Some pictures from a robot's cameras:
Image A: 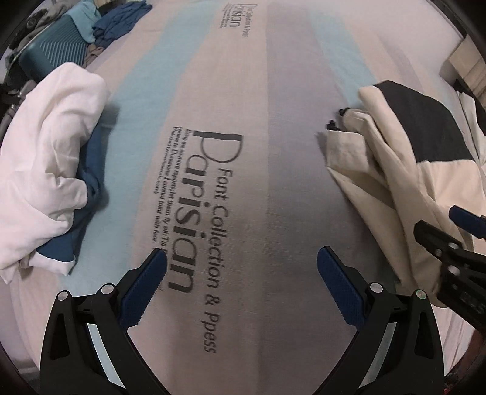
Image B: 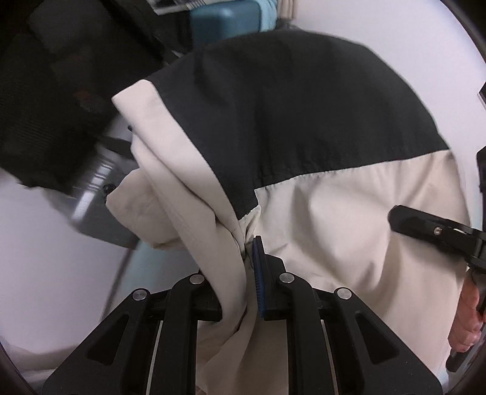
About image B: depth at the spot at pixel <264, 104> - 0.100 metres
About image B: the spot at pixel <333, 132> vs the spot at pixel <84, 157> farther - the spot at pixel <84, 157>
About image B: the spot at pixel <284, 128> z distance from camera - 0.105 metres
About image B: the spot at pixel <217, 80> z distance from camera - 0.093 metres
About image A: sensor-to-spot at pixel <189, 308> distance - 0.162 metres
